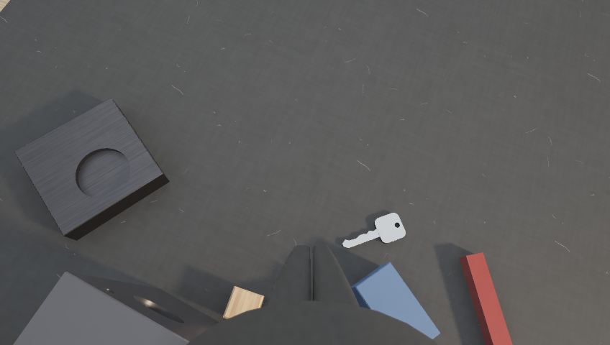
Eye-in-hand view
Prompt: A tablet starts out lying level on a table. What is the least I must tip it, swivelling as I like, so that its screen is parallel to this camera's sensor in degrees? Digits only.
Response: 19

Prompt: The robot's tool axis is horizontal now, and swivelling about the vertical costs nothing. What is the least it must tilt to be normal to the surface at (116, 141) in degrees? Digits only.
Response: 90

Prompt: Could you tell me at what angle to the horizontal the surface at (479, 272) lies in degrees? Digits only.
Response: 0

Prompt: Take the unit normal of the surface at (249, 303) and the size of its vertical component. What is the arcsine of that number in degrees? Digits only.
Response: 90

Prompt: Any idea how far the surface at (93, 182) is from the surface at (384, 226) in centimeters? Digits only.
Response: 21

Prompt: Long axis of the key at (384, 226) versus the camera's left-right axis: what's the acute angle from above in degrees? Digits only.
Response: 20

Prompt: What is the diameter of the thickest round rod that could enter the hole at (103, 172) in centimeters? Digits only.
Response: 4

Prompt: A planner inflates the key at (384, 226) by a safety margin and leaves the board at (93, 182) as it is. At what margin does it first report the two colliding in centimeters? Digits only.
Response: 14

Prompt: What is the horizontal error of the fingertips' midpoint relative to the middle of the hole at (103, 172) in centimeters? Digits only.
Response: 16

